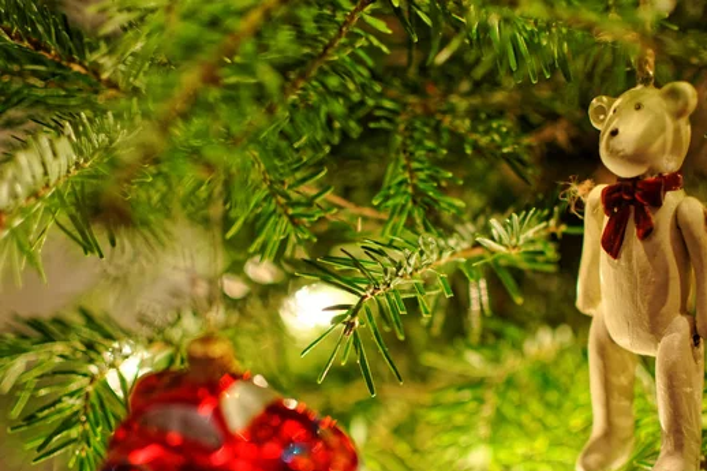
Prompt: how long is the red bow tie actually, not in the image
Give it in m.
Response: Roughly 0.027 m.

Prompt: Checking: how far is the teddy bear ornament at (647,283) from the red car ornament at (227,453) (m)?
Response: Roughly 0.135 m in a straight line.

